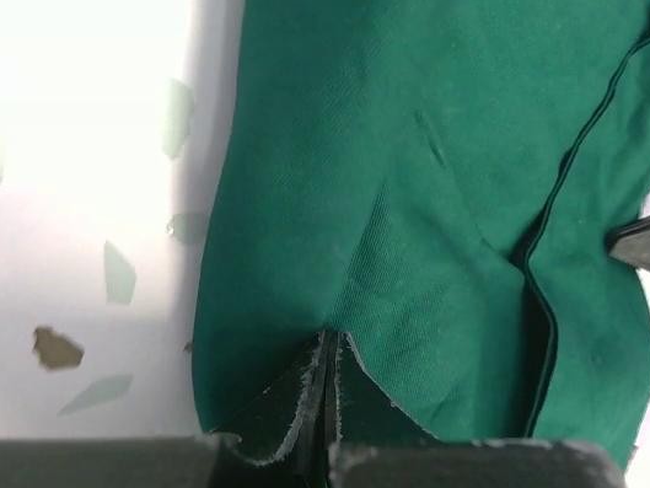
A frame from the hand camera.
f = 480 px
The surface at (3,76) is at a depth of 79 mm.
In this photo, of the surface at (302,406) and the surface at (495,19), the one closer to the camera is the surface at (302,406).
Of the two, the green cloth at pixel (450,180) and the surface at (11,273), the farther is the green cloth at pixel (450,180).
The vector from the surface at (495,19) to the green cloth at pixel (450,180) has a length of 52 mm.
